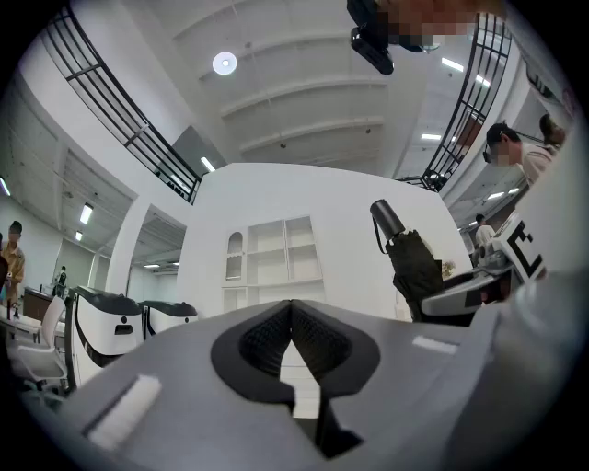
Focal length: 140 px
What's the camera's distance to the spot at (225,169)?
266.5 cm.
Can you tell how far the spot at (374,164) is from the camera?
Approximately 499.6 cm.
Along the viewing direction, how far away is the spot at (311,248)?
Estimated at 138.2 cm.
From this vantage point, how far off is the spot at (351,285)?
Looks like 122.8 cm.
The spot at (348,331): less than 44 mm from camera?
No.
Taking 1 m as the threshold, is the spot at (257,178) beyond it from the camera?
Yes.
